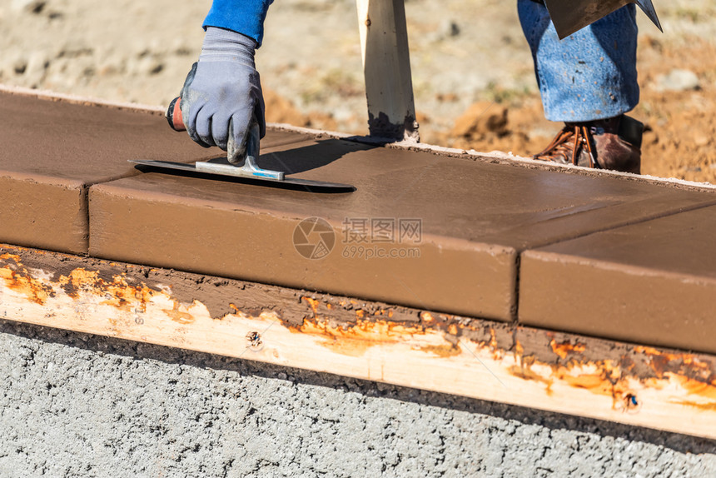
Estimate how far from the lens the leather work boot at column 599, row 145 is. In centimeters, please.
216.3

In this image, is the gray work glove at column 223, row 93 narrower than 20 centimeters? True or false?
true

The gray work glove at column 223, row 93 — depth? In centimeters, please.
170.8

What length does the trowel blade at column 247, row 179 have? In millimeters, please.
334

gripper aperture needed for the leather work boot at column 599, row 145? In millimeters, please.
91

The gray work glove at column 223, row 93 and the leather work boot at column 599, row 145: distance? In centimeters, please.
80.3

